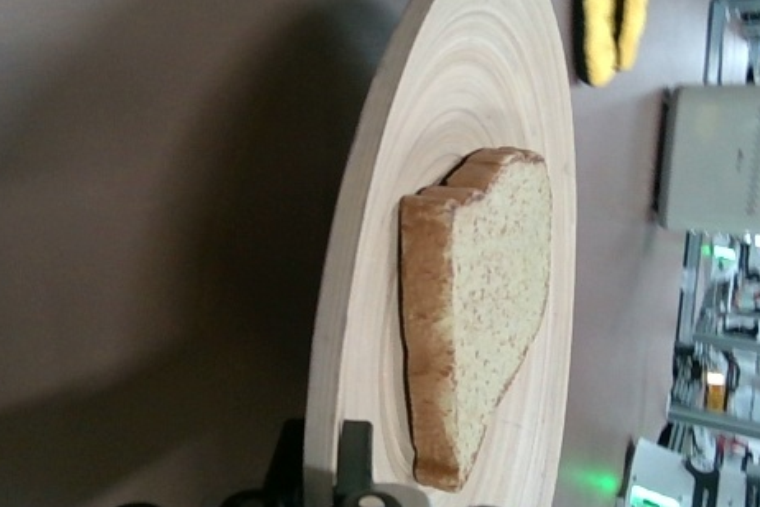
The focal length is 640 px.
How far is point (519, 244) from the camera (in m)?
0.244
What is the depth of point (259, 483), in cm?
24.1
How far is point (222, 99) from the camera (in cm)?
20.4
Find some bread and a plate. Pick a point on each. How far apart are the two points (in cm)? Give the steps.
Bread: pixel (484, 292), depth ≈ 21.6 cm
Plate: pixel (468, 86), depth ≈ 22.5 cm
Offset in the image plane ≈ 7.2 cm
Depth offset = 22.5 - 21.6 = 0.9 cm
Distance = √(offset in the image plane² + depth offset²) = √(7.2² + 0.9²) = 7.3 cm
